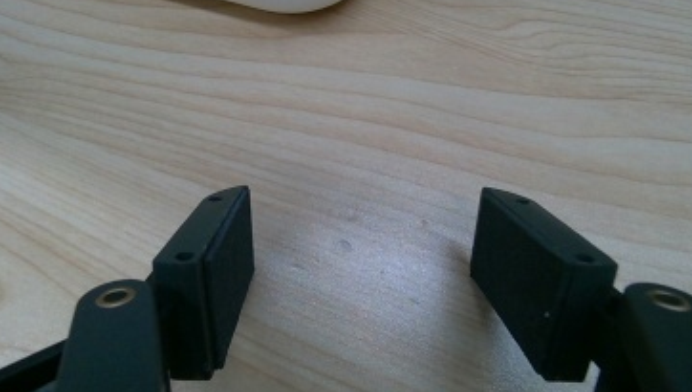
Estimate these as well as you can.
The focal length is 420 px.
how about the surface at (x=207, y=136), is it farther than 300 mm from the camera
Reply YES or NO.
NO
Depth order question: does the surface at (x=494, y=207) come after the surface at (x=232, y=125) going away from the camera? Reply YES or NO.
NO
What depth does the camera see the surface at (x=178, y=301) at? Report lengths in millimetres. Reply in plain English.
Maybe 65 mm.
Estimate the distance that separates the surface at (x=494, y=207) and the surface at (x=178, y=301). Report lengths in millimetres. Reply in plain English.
About 63 mm.
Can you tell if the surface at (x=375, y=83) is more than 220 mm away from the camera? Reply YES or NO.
NO
